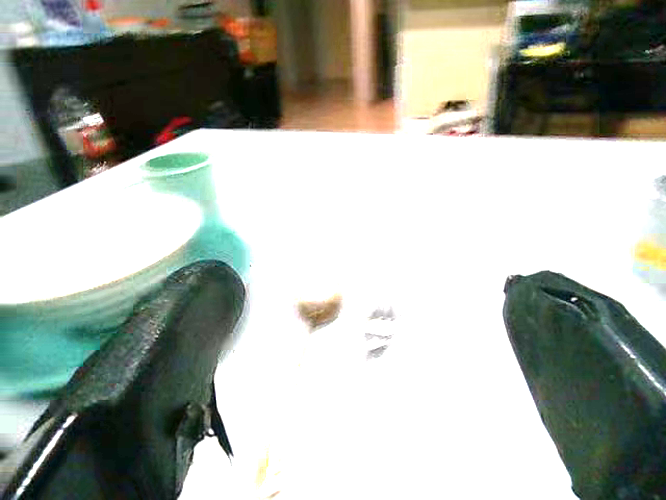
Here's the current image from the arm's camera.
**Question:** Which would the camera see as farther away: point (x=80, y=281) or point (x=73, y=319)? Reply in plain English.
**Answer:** Looking at point (x=80, y=281) and point (x=73, y=319), the one further back is point (x=80, y=281).

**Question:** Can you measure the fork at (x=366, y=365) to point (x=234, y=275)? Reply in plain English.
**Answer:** The actual distance between the fork at (x=366, y=365) and point (x=234, y=275) is close to 20.9 cm.

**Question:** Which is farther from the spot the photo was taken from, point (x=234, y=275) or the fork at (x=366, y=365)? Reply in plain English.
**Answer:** Checking point (x=234, y=275) against the fork at (x=366, y=365), the farther from the camera turns out to be the fork at (x=366, y=365).

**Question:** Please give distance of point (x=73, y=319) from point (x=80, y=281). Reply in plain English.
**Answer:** The Euclidean distance from point (x=73, y=319) to point (x=80, y=281) measures 7.3 cm.

